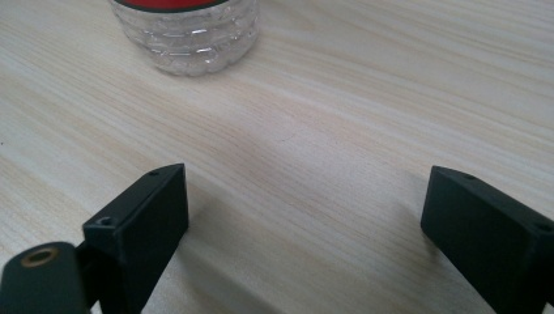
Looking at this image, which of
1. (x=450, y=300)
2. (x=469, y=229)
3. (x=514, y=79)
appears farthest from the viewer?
(x=514, y=79)

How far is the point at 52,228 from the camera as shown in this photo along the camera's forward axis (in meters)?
0.100

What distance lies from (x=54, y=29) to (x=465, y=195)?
0.655 ft

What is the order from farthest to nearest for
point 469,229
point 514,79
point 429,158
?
point 514,79, point 429,158, point 469,229

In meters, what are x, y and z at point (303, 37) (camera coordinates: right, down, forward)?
(0.014, -0.062, 0.148)

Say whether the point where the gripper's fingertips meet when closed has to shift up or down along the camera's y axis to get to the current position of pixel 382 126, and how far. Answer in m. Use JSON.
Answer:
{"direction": "up", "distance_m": 0.020}

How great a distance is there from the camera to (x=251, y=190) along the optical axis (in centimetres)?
10.7

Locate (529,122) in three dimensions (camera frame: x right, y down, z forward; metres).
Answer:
(0.110, -0.015, 0.123)

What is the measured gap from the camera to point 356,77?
0.134 m

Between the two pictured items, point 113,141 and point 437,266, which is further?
point 113,141

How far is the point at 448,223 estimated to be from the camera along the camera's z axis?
0.076 meters

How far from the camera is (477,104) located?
12.7 centimetres

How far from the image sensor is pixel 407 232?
0.100 metres

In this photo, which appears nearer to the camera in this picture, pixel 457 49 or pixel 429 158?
pixel 429 158

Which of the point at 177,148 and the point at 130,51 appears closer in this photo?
the point at 177,148

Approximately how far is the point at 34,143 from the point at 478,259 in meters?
0.159

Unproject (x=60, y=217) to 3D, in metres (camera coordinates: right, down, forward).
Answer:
(-0.078, 0.022, 0.102)

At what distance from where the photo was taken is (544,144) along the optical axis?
4.62 inches

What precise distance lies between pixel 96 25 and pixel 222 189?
0.121m

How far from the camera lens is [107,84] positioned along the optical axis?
132mm

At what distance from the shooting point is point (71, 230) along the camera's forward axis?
0.327 ft

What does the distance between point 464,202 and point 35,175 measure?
0.479 ft

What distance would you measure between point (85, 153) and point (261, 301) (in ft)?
0.296

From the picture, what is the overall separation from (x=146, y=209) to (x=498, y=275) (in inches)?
3.09

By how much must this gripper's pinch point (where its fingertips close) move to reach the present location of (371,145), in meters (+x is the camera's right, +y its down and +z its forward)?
(0.030, -0.011, 0.004)

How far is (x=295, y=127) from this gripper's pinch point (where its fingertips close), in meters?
0.021

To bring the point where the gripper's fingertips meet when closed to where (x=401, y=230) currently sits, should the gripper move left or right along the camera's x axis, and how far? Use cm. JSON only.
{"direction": "right", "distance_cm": 3.6}
